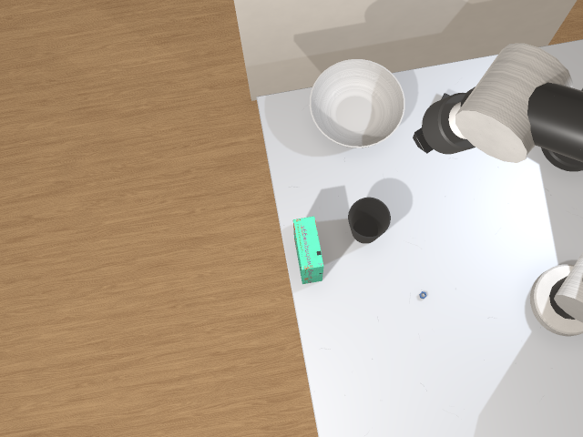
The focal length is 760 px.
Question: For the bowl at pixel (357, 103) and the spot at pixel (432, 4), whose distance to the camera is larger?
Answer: It would be the spot at pixel (432, 4).

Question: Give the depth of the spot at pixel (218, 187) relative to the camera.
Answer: I'd say 7.9 feet.

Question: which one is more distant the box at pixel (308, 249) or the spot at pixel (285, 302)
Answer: That's the spot at pixel (285, 302).

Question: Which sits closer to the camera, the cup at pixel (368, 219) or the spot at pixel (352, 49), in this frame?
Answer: Looks like the cup at pixel (368, 219).

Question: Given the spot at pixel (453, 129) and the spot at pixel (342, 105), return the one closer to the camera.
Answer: The spot at pixel (453, 129).

